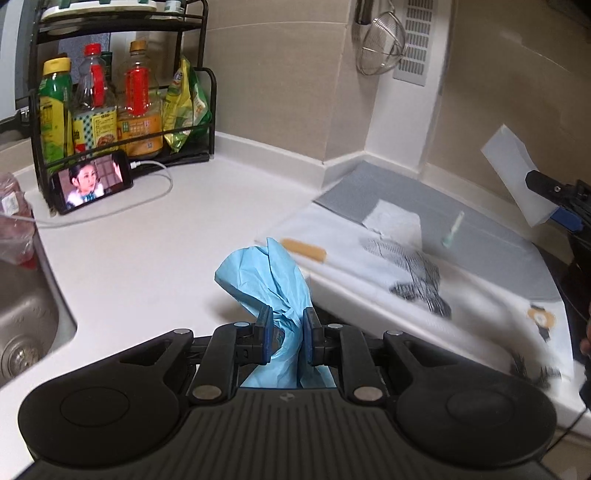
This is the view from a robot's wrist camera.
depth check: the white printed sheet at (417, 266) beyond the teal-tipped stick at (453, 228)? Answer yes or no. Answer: no
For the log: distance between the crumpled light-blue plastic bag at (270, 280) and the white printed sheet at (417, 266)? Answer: Estimated: 251 millimeters.
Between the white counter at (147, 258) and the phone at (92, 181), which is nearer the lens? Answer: I'd say the white counter.
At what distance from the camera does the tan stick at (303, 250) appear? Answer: 341 millimeters from the camera.
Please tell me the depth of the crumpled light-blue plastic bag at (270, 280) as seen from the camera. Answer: Roughly 177 millimeters from the viewpoint.
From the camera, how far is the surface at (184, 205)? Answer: About 432 millimeters from the camera.
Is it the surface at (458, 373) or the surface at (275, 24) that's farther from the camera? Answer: The surface at (275, 24), by depth.
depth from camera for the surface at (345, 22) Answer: 355 millimeters, roughly.
